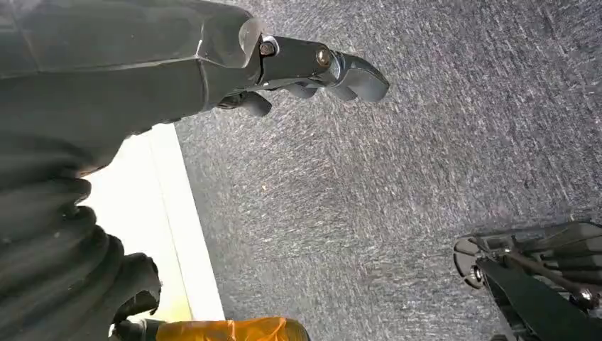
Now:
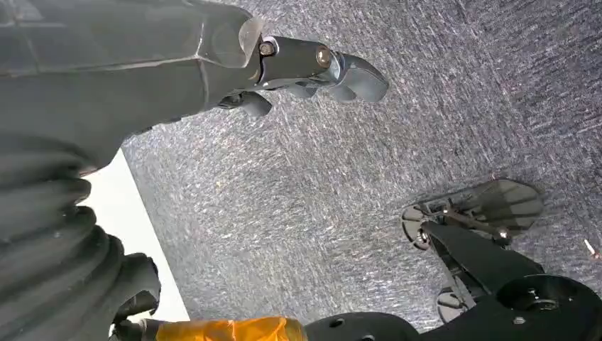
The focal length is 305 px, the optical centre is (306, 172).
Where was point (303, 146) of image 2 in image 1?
[352, 159]
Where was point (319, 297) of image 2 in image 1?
[353, 317]
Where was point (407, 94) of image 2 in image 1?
[473, 115]
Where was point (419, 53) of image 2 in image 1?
[491, 70]
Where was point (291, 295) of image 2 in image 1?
[325, 310]
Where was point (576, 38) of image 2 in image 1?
out of view
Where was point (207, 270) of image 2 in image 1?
[245, 270]
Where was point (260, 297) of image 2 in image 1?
[294, 306]
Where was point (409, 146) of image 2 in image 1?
[469, 171]
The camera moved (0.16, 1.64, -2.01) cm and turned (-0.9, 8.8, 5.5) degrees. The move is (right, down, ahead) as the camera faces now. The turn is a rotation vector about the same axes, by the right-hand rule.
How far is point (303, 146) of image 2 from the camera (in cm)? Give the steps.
Match in image 1: (352, 159)
Lens distortion: small
Without the rotation = (352, 159) rotated by (0.9, -8.8, -5.5) degrees = (303, 152)
Parallax in y = 152 - 146 = 6 px, too small to triangulate
Depth: about 69.1 cm
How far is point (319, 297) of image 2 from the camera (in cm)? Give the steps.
Match in image 1: (353, 317)
Lens distortion: small
Without the rotation = (353, 317) rotated by (0.9, -8.8, -5.5) degrees = (319, 306)
Parallax in y = 306 - 297 = 9 px, too small to triangulate
Depth: about 75.4 cm
